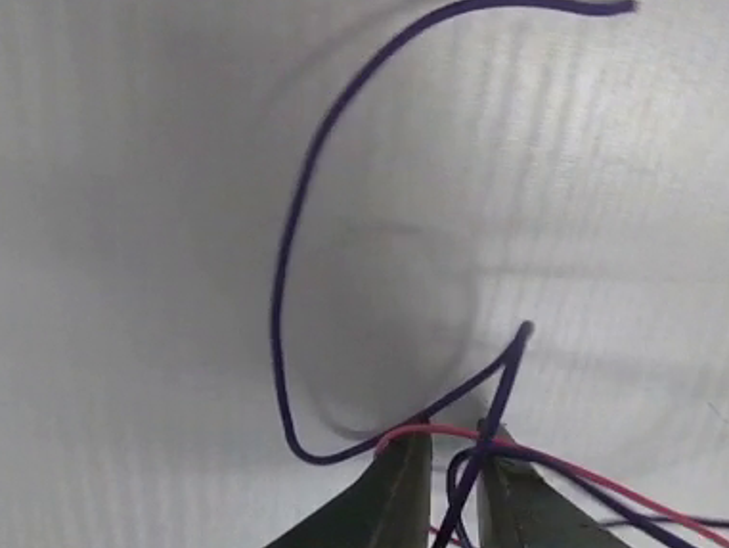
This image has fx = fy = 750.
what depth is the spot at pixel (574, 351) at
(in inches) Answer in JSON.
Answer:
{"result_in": 5.6}
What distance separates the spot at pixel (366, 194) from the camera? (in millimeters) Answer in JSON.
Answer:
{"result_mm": 131}
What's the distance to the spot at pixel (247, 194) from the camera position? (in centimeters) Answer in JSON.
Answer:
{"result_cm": 13.0}
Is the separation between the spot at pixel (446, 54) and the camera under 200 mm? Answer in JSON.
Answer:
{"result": true}
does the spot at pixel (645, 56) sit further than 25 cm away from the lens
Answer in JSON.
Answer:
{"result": false}
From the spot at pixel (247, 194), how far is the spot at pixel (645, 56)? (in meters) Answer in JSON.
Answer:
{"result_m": 0.070}
